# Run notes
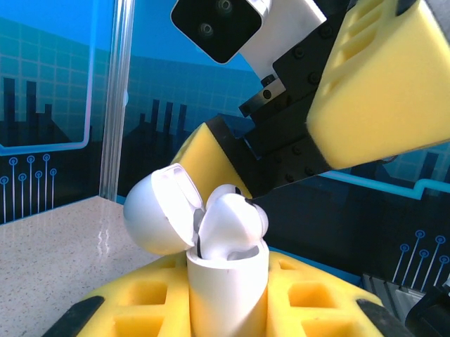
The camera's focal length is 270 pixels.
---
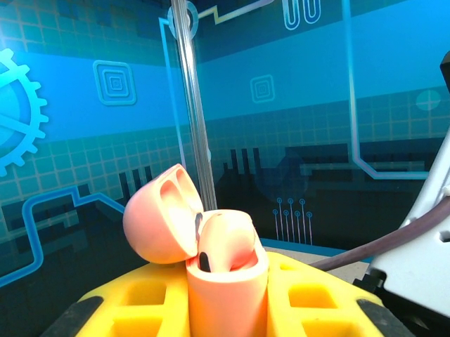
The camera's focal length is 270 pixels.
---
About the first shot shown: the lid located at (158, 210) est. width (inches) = 0.9
